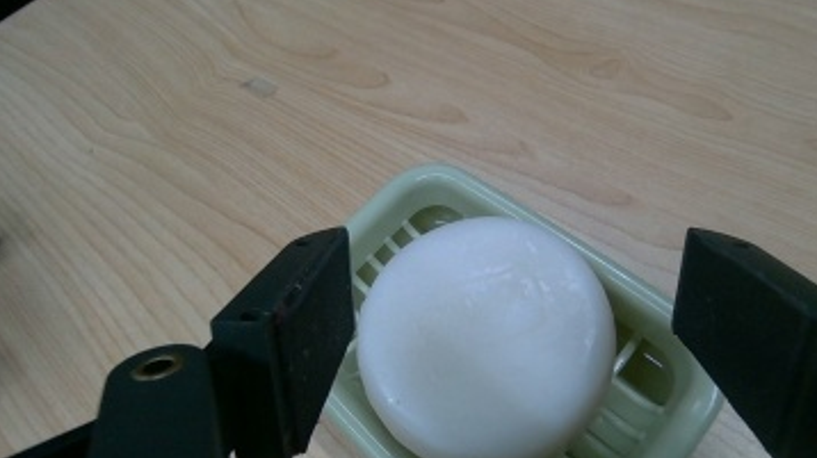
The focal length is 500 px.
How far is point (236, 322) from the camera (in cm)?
6.8
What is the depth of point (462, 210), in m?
0.174
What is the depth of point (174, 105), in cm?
26.4
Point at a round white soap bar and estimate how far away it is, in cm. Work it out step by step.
Location: (487, 331)
Opposite edges: (359, 346), (612, 346)
Span in pixels = 612 - 359 = 253 px
Real span ≈ 6.2 cm
Distance from the camera = focal length · real span / span in pixels = 500 · 6.2 / 253 = 12.3 cm
